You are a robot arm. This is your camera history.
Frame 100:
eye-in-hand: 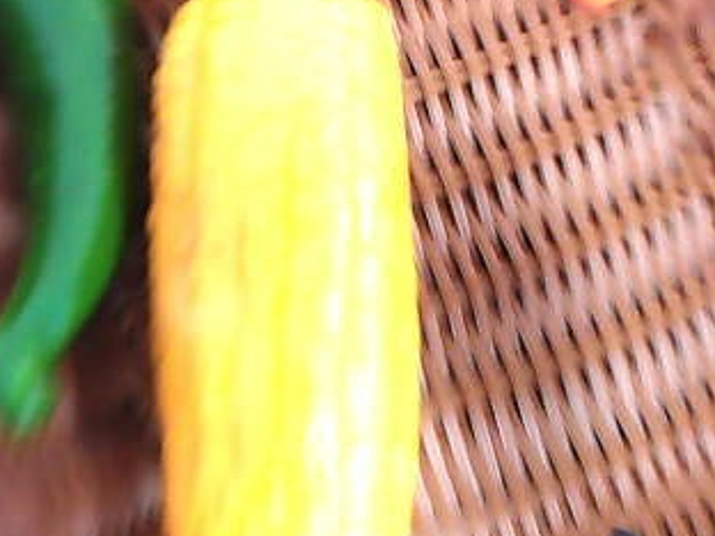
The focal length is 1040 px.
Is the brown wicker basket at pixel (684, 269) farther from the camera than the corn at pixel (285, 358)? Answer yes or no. Yes
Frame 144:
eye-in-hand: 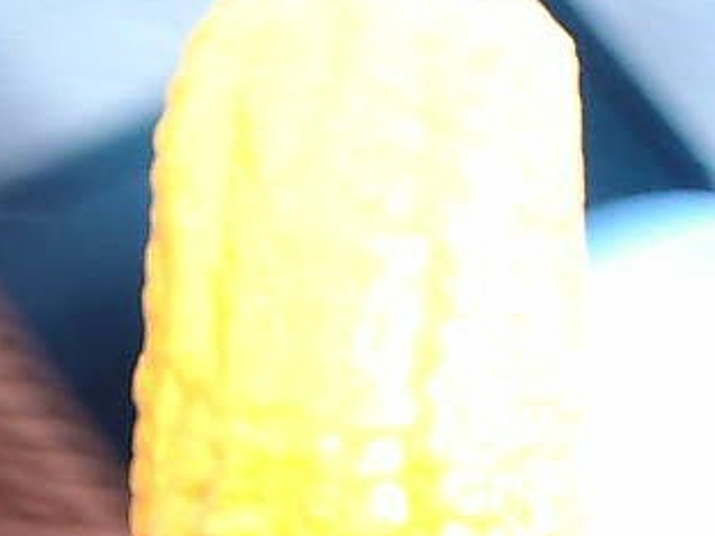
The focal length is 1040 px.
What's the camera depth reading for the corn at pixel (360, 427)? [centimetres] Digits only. 8.4
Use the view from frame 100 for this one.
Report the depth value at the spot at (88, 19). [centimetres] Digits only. 20.0
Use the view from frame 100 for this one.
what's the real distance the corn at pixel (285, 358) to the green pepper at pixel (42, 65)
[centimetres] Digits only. 7.9
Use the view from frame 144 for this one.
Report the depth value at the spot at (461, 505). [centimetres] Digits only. 8.5
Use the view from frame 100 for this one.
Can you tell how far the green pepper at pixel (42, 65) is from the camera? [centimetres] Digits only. 19.8
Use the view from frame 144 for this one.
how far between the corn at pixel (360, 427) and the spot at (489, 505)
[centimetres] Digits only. 1.3
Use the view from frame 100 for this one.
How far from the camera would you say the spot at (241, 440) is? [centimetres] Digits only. 16.4
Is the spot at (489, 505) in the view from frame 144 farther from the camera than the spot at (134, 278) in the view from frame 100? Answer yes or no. No
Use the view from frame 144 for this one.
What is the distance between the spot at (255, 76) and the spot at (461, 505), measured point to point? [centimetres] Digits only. 4.2
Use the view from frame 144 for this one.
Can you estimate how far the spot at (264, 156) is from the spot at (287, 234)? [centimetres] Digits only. 0.8
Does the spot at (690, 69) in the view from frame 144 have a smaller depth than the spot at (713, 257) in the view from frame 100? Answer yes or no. No
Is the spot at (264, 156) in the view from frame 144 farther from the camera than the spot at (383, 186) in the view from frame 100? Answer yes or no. No
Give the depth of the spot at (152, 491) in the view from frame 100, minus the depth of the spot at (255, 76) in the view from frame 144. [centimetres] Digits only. 10.3
